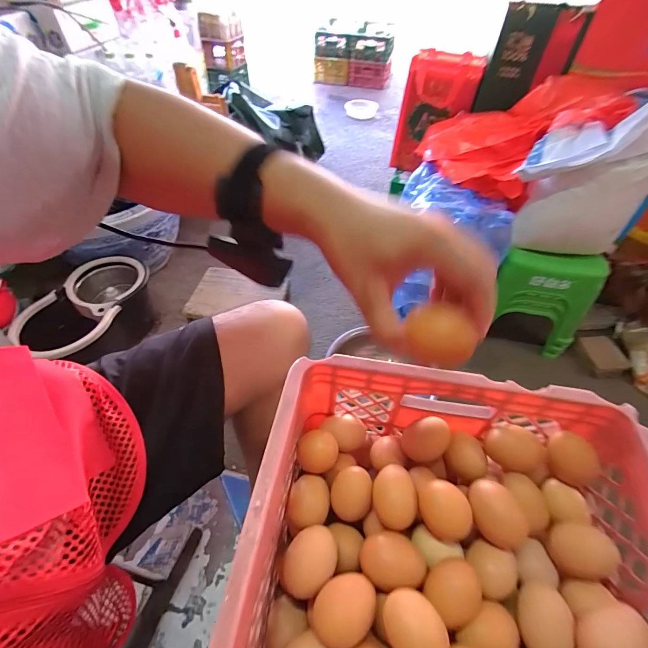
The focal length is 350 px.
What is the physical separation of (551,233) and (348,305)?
65.9cm

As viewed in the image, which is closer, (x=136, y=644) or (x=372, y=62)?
(x=136, y=644)

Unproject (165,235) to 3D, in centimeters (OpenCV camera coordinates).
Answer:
(-58.8, -32.9, 128.3)

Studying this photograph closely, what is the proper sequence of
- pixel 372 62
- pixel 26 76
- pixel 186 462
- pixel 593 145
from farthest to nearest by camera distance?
pixel 372 62 → pixel 593 145 → pixel 186 462 → pixel 26 76

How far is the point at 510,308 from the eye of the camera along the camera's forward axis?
1.058 m

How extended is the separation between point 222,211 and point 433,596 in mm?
346

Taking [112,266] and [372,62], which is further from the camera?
[372,62]

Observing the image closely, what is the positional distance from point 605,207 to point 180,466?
105.2cm

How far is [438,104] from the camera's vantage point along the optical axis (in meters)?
1.089

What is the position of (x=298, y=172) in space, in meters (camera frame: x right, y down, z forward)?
(-0.018, -0.106, 0.243)

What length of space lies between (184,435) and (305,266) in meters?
1.086

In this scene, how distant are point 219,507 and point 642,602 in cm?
67.2

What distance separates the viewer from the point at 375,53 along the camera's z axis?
222.5 centimetres

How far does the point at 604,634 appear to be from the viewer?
0.851 feet

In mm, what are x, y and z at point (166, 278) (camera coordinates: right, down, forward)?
(-636, -182, 1391)

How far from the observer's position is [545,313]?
1034 mm

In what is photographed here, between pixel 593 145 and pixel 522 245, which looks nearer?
pixel 593 145

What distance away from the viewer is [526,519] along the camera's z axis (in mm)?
311

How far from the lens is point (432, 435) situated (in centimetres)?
35.2

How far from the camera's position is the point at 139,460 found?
399mm

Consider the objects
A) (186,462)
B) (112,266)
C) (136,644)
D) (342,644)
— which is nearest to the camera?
(342,644)

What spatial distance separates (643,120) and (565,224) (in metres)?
0.251

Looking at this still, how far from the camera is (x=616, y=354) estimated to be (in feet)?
3.704
